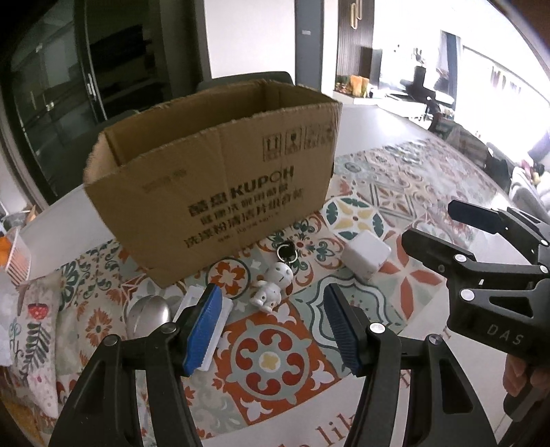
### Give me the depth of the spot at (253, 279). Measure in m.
Roughly 0.220 m

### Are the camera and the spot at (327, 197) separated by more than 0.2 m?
Yes

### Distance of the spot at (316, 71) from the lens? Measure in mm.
Roughly 2318 mm

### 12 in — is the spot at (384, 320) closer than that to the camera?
Yes

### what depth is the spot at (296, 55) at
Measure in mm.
Roughly 2520 mm

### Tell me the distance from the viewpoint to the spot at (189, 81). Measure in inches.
Roughly 42.9 in

